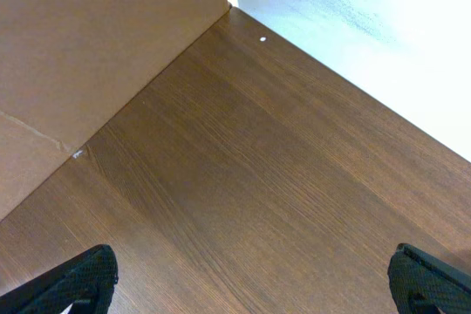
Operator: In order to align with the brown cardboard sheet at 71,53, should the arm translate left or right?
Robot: Left, judging by the image.
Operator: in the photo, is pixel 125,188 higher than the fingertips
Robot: Yes.
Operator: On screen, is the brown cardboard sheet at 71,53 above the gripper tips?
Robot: Yes.
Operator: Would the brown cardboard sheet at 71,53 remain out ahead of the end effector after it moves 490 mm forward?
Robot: No.
